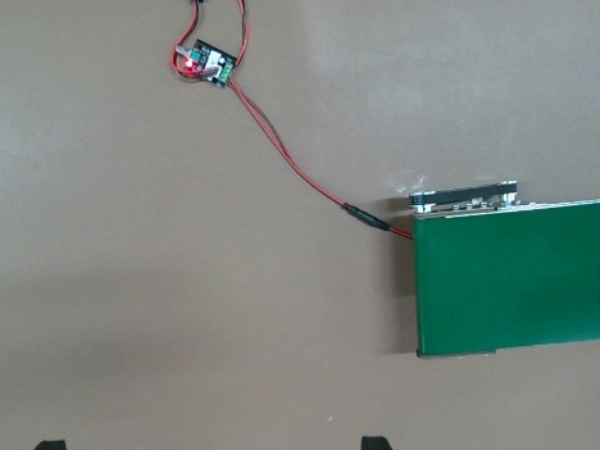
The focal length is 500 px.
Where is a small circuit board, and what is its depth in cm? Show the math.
Pixel: (209, 58)
Opposite edges: (188, 51), (230, 74)
Apparent size = sqrt((230 - 188)**2 + (74 - 51)**2) = 48 px
Actual size ~ 5.1 cm
Distance = focal length * actual size / apparent size = 500 * 5.1 / 48 = 53.1 cm
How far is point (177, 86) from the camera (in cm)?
55.4
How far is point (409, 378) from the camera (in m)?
0.614
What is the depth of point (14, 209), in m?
0.585
